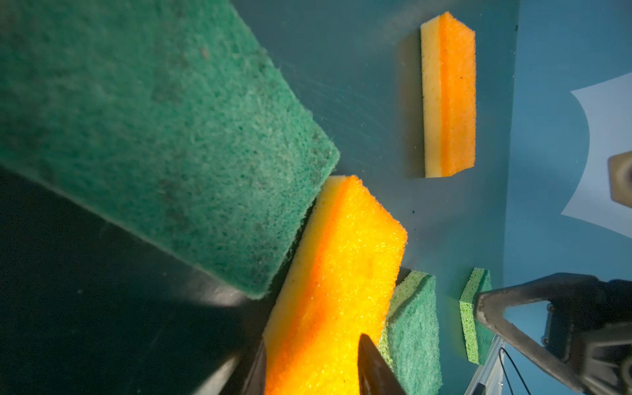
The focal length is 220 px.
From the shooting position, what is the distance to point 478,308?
13.6 centimetres

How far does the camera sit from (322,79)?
0.392ft

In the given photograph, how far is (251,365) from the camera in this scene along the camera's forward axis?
76mm

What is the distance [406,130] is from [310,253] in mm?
139

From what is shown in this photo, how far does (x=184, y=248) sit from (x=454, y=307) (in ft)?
1.084

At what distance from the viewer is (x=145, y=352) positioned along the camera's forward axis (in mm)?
77

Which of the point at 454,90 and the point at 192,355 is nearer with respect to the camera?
the point at 192,355

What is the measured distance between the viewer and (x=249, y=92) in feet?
0.241

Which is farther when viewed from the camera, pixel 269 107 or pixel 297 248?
pixel 297 248

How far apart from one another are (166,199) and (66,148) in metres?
0.021

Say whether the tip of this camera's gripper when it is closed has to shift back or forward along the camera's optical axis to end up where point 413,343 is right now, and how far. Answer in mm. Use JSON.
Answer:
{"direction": "forward", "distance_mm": 80}

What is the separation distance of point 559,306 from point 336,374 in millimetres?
153

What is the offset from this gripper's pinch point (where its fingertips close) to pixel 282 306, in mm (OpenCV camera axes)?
(-12, -14, 5)

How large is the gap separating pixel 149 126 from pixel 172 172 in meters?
0.012

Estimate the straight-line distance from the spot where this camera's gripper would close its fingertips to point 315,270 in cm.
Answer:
3.0

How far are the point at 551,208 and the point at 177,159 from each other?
2.156ft

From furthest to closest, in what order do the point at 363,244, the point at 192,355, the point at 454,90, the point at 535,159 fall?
1. the point at 535,159
2. the point at 454,90
3. the point at 363,244
4. the point at 192,355

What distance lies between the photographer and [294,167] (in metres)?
0.088

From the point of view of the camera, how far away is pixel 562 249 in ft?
1.479

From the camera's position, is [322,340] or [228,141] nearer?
[228,141]

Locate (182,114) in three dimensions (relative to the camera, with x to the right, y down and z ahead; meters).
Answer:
(-0.036, -0.028, 0.062)

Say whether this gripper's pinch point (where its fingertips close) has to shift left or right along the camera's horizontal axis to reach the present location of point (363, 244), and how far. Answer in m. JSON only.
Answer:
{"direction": "right", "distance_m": 0.027}

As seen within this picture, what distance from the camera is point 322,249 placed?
99 mm

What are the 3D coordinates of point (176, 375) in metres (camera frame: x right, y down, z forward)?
(-0.051, 0.055, 0.084)

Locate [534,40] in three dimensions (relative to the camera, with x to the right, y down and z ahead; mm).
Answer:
(431, -323, 429)

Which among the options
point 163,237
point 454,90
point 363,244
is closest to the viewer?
point 163,237

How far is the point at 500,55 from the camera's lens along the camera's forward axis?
13.79 inches
